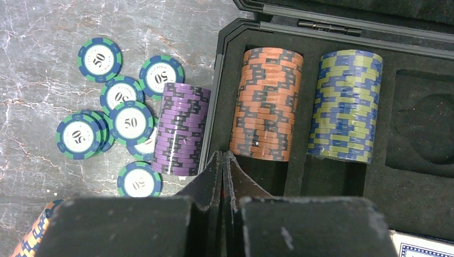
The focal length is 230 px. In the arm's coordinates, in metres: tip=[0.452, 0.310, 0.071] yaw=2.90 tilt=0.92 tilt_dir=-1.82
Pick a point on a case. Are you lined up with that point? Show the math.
Case: at (406, 181)
Where the gripper would land if lowered vertically: (223, 150)
Offset right in the picture ≈ 0.120 m
Offset up in the picture ≈ -0.019 m
Picture right, in the arm's axes = (cos(yaw), sin(yaw)) = (cos(2.90), sin(2.90)) = (-0.971, 0.239)
Picture up, in the arm's axes = (-sin(yaw), cos(yaw)) = (-0.239, -0.971)
Move = offset right * picture right + offset up * picture up = 0.120 * (-0.971, 0.239) + (-0.019) * (-0.239, -0.971) = (-0.112, 0.047) m
Goal = tip + move = (0.452, 0.310) + (-0.112, 0.047) = (0.340, 0.357) m
Length of the move = sqrt((-0.112)^2 + 0.047^2) = 0.121 m
Lined up (within 0.02 m)? 0.121 >= 0.02, so no
